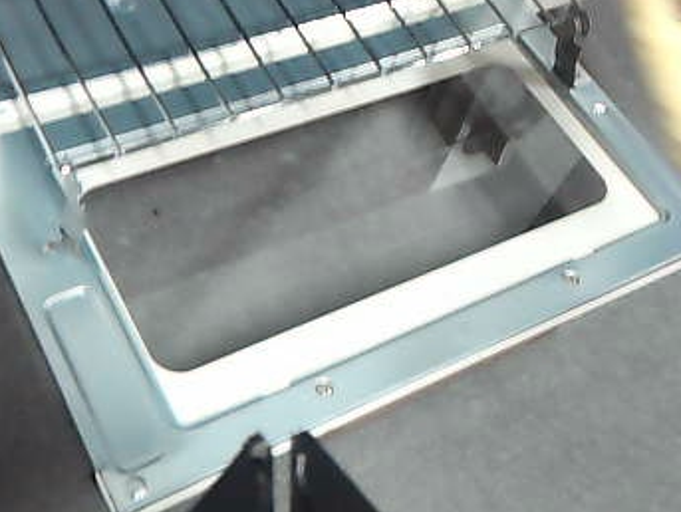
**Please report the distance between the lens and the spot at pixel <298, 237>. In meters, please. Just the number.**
0.409

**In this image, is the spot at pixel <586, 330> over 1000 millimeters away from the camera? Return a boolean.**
false

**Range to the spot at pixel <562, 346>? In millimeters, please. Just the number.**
414

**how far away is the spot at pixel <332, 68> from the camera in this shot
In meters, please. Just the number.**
0.419

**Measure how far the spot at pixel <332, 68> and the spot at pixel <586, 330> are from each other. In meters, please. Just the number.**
0.168

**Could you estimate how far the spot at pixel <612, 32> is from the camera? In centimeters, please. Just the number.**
54.2

